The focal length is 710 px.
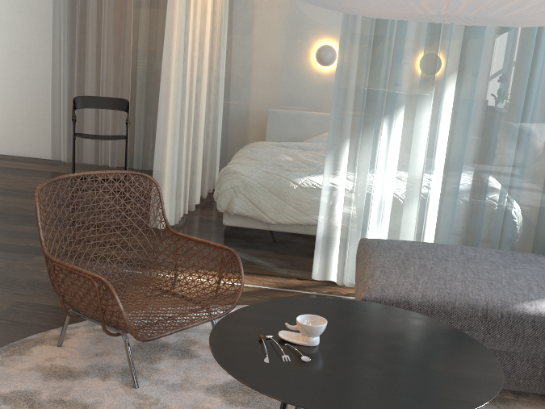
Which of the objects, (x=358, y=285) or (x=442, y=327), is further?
(x=358, y=285)

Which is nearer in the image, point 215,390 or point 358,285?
point 215,390

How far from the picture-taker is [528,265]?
327cm

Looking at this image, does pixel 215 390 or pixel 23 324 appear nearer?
pixel 215 390

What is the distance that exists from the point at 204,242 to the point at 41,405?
1019 mm

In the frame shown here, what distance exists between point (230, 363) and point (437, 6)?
3.88 feet

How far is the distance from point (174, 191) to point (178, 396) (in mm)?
1537

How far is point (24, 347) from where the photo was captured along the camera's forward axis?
2.96m

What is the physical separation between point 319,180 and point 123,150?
3.66 m

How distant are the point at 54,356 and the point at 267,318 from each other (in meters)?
1.11

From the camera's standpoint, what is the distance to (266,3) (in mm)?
3692

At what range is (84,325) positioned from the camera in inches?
127

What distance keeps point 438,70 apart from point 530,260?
3.46ft

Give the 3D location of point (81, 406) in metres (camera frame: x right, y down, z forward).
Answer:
(-0.69, 0.73, 2.53)

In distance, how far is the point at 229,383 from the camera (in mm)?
2792

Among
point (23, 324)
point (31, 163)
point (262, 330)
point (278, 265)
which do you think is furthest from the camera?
point (31, 163)

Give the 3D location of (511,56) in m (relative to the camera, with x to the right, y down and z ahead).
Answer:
(1.18, -0.73, 3.60)

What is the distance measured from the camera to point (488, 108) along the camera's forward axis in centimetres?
367

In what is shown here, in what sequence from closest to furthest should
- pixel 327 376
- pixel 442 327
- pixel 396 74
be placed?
pixel 327 376
pixel 442 327
pixel 396 74

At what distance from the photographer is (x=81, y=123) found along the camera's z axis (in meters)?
6.99

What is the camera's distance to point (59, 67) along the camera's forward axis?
22.8 ft

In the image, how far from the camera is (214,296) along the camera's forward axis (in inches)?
122

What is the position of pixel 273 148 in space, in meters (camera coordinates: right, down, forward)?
(0.00, -0.30, 3.84)
